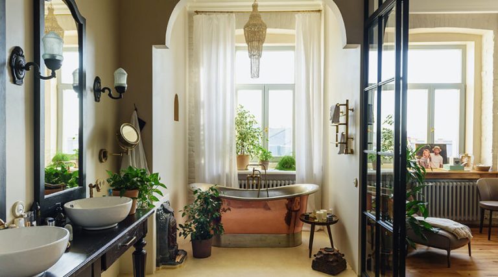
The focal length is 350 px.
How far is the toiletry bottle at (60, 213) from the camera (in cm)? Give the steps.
Opposite edges: (58, 203), (61, 226)
Physical span ≈ 14.6 cm
Apparent span = √((61 - 58)² + (226 - 203)²) = 23 px
Depth = focal length × physical span / apparent span = 350 × 14.6 / 23 = 222.2 cm
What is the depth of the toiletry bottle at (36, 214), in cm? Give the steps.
Opposite edges: (35, 201), (37, 225)
Physical span ≈ 13.6 cm
Apparent span = √((37 - 35)² + (225 - 201)²) = 24 px
Depth = focal length × physical span / apparent span = 350 × 13.6 / 24 = 198.3 cm
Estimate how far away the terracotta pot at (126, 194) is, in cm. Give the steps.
Opposite edges: (112, 193), (138, 193)
Physical span ≈ 19.9 cm
Apparent span = 138 - 112 = 26 px
Depth = focal length × physical span / apparent span = 350 × 19.9 / 26 = 267.9 cm
